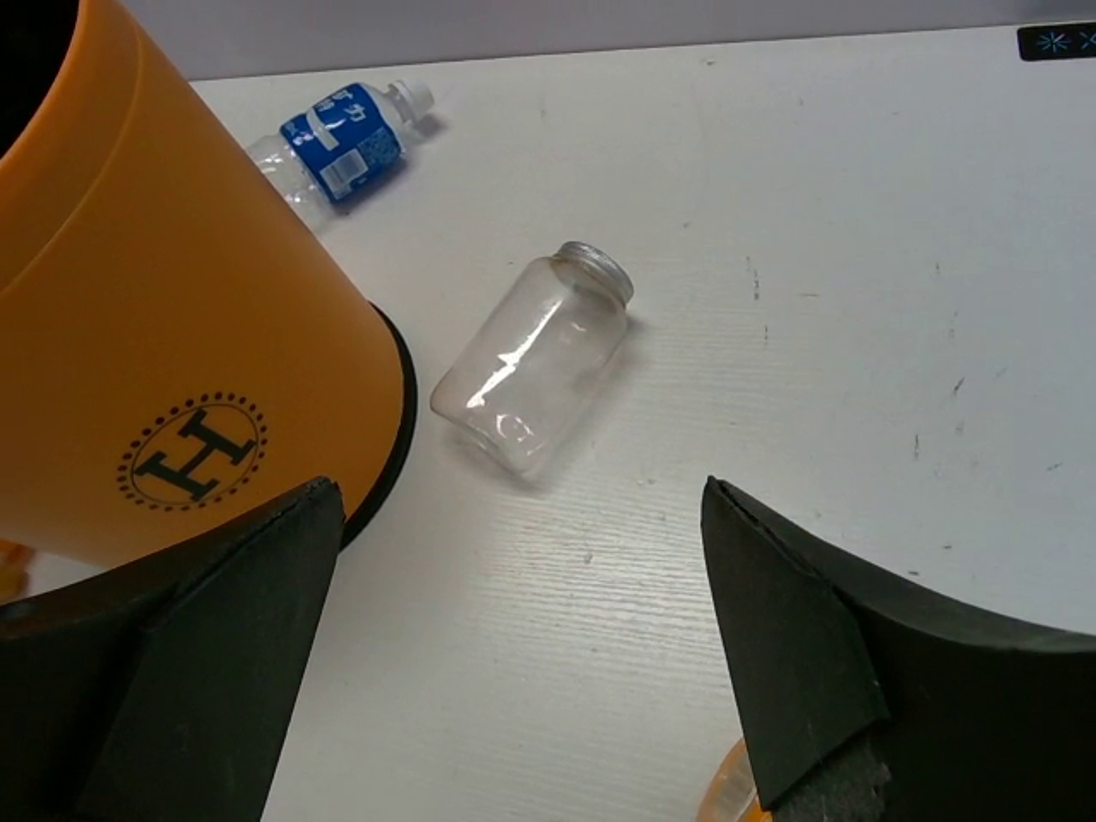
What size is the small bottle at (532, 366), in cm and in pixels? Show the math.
Physical size ≈ 12.8 cm
Opposite edges: (476, 441), (612, 260)
Size in pixels = √((612 − 476)² + (441 − 260)²) = 226 px
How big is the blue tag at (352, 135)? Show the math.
Physical size ≈ 6.6 cm
Opposite edges: (306, 166), (381, 117)
Size in pixels = √((381 − 306)² + (166 − 117)²) = 90 px
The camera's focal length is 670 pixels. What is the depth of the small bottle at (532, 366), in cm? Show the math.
Distance from the camera = focal length × physical size / size in pixels = 670 × 12.8 / 226 = 37.9 cm
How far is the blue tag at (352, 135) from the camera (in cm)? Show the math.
Distance from the camera = focal length × physical size / size in pixels = 670 × 6.6 / 90 = 49.1 cm
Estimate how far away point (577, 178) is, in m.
0.491
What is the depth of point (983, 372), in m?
0.367
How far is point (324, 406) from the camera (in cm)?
34.5
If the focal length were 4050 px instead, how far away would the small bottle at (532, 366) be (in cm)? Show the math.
Distance from the camera = focal length × physical size / size in pixels = 4050 × 12.8 / 226 = 229.4 cm
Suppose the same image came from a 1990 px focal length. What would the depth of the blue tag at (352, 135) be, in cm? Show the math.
Distance from the camera = focal length × physical size / size in pixels = 1990 × 6.6 / 90 = 145.9 cm
